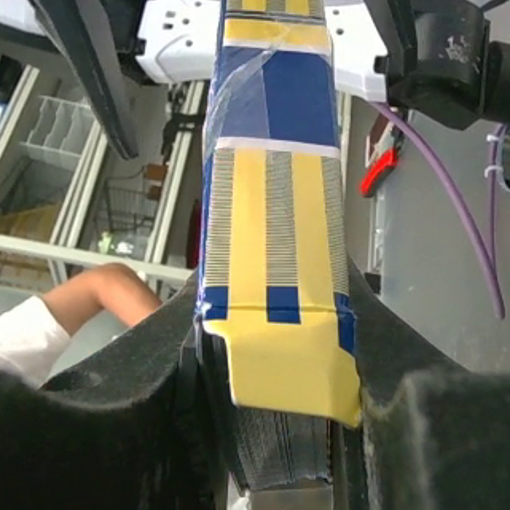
**In 3D, how far are the fingertips from the box at (273,220) (centimeters)?**
6.4 centimeters

